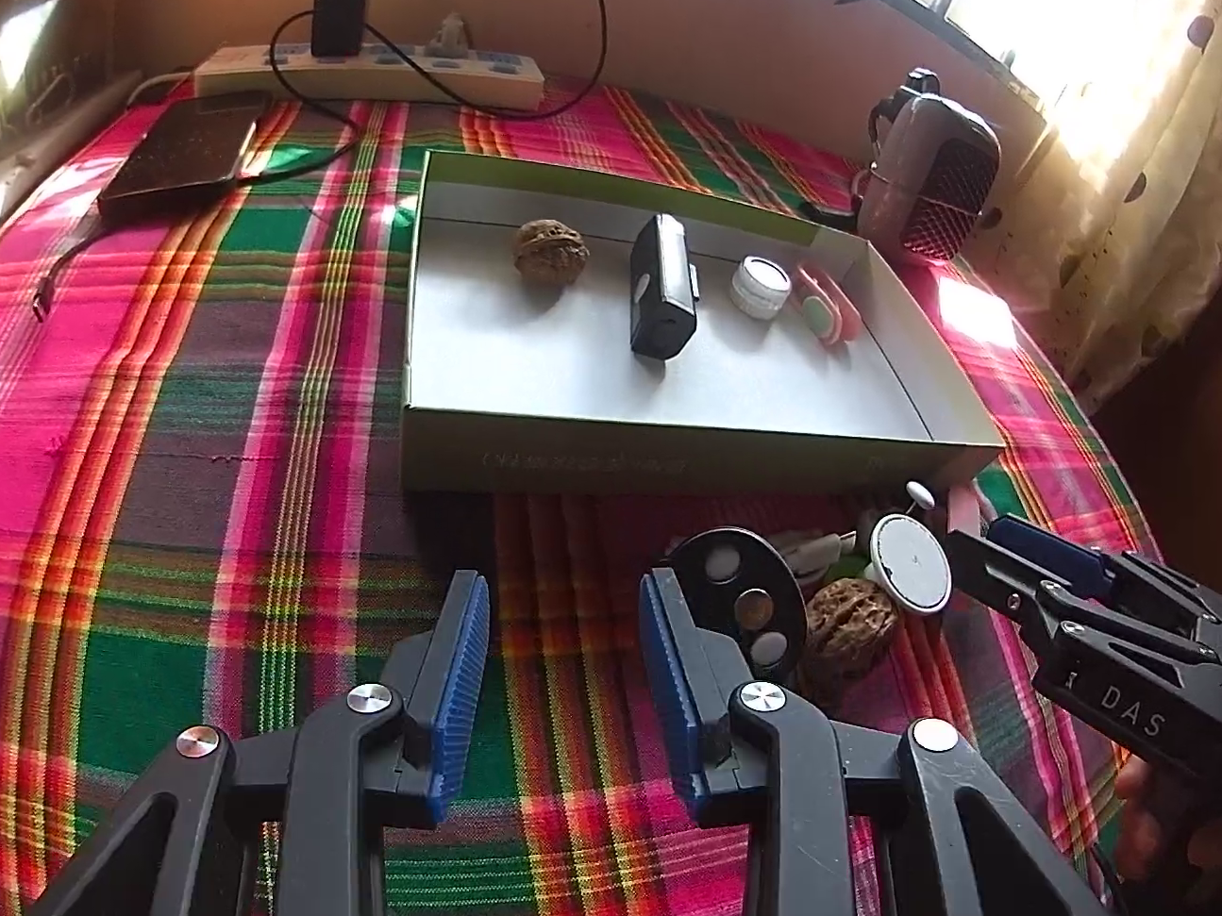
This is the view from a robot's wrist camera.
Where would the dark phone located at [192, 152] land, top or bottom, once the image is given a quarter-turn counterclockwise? Bottom
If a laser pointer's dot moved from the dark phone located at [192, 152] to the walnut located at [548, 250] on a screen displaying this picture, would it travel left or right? Right
